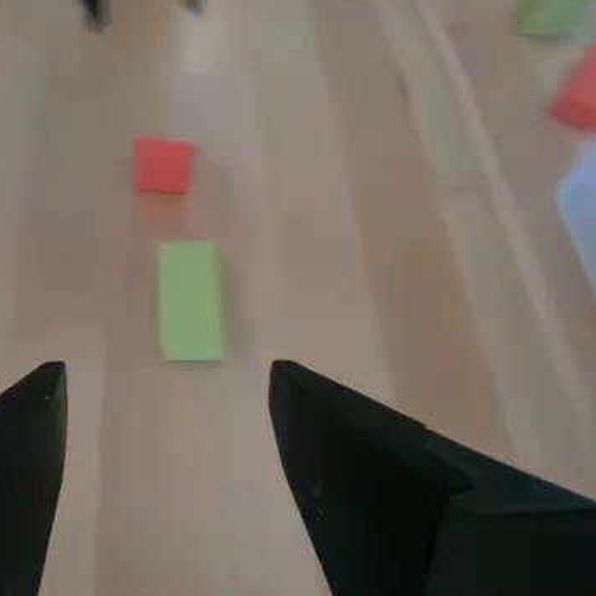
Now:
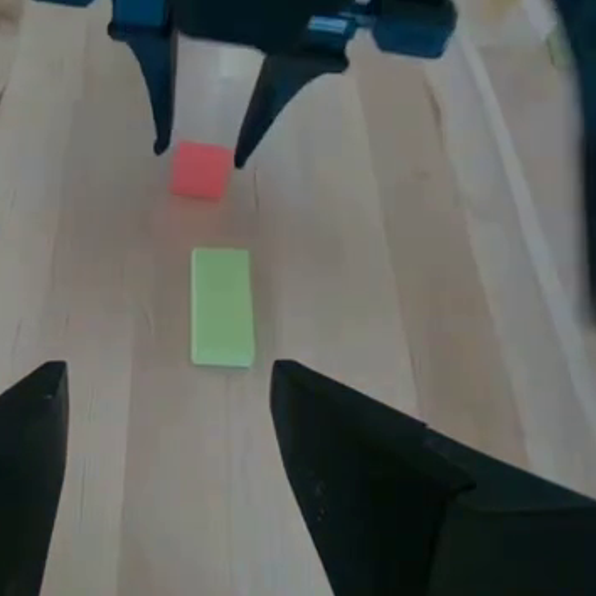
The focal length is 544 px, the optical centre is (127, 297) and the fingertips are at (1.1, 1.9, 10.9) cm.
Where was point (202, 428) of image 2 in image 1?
[178, 425]
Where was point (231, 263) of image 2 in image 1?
[198, 257]
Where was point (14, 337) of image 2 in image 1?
out of view
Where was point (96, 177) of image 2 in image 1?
[62, 182]
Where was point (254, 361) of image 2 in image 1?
[225, 354]
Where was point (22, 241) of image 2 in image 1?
out of view
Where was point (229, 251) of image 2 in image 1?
[196, 245]
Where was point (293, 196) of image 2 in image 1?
[259, 184]
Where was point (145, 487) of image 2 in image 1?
[123, 487]
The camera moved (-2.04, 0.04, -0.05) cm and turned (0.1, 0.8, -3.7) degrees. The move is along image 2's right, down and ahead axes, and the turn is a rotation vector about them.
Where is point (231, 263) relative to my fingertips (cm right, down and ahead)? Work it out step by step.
Match in image 1: (198, 257)
Lens distortion: small
Corrected for the turn = (198, 257) rotated by (-0.1, -0.8, 3.7) degrees = (193, 262)
Shift in x = 193 - 231 = -38 px
Pixels from centre = 193 - 127 = 66 px
Depth = (focal length · move right - pixels from centre · move ahead) / shift = (544 · (-2.04) - 66 · (-0.05)) / (-38) = (-1109.76 - (-3.3)) / (-38) = -1106.46 / (-38) = 29.1 cm
Right of the camera = (x - centre x) · depth / focal length = (231 - 127) · 29.1 / 544 = 5.6 cm
Down from the camera = (y - centre y) · depth / focal length = (263 - 297) · 29.1 / 544 = -1.8 cm
From the fingertips = (right, down, depth) - fingertips = (5.6, -1.8, 29.1) - (1.1, 1.9, 10.9) = (4.5, -3.7, 18.2) cm
Between the fingers? no
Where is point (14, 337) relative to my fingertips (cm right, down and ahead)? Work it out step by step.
Match in image 1: out of view, so can't triangulate
Depth ≈ 27.4 cm
Right of the camera = (x - centre x) · depth / focal length = (14 - 127) · 27.4 / 544 = -5.7 cm
Down from the camera = (y - centre y) · depth / focal length = (337 - 297) · 27.4 / 544 = 2.0 cm
From the fingertips = (right, down, depth) - fingertips = (-5.7, 2.0, 27.4) - (1.1, 1.9, 10.9) = (-6.8, 0.1, 16.5) cm
Between the fingers? no
